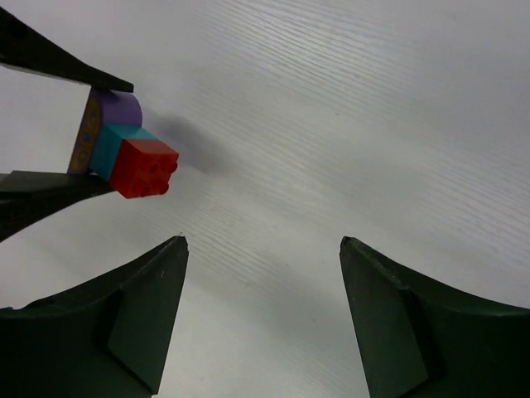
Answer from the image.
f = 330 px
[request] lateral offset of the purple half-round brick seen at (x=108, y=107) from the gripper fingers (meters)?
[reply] Roughly 0.095 meters left for the purple half-round brick seen at (x=108, y=107).
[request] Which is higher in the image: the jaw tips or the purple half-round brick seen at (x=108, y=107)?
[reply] In the image, the purple half-round brick seen at (x=108, y=107) appears higher than the jaw tips.
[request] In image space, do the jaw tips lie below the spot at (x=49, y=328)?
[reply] No.
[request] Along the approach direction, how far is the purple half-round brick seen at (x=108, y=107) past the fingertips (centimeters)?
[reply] About 8.8 centimeters along the axis.
